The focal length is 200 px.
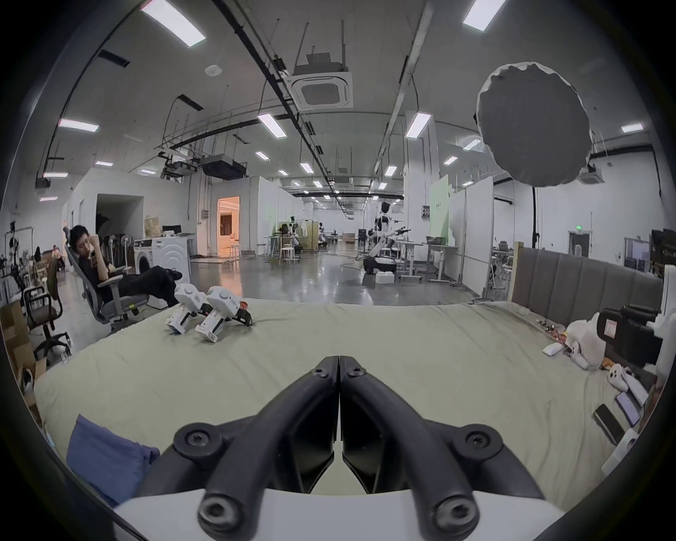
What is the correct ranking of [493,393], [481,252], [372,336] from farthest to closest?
[481,252]
[372,336]
[493,393]

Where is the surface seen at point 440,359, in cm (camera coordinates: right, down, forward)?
(31.1, 27.0, 52.1)

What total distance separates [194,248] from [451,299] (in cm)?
762.6

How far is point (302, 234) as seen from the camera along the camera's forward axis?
7098 mm

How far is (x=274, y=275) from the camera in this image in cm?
414.2

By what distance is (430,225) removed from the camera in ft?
13.674

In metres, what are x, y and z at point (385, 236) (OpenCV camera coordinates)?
(0.972, -0.708, 4.008)

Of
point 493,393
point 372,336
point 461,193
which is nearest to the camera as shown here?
point 493,393

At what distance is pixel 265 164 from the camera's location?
6.827 m

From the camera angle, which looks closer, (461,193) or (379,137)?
(461,193)

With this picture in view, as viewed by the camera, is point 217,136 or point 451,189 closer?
point 451,189

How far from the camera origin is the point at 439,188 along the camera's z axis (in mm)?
3674

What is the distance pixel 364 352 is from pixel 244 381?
358mm

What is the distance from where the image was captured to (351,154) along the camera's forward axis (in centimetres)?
709.2

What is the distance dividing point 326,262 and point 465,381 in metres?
5.220

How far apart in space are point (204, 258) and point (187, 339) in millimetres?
6777

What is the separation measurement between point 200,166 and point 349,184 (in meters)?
5.582

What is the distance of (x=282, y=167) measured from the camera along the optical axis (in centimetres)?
727.5

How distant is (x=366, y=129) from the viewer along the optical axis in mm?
5681

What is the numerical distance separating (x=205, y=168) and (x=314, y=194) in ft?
13.435

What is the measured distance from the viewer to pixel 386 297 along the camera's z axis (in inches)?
108.93

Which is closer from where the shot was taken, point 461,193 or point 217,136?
point 461,193

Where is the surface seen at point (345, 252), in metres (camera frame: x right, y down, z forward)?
(0.234, -0.659, 6.961)
